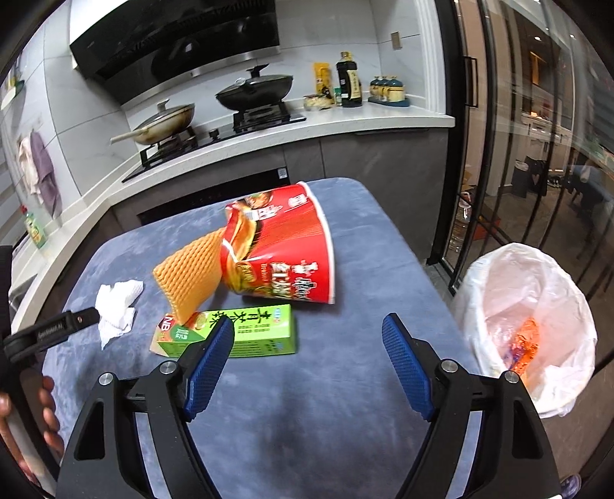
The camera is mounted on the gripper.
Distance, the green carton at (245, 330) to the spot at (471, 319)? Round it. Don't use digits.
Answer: twenty-three centimetres
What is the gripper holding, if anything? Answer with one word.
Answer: Nothing
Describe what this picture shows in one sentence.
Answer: A gripper with two blue-padded fingers reaches over a dark table with a red package, a green box, an orange cloth and a white tissue on it, in a kitchen with a lined trash bin on the right.
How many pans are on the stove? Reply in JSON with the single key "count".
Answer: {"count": 2}
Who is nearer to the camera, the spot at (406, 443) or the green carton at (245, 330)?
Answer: the spot at (406, 443)
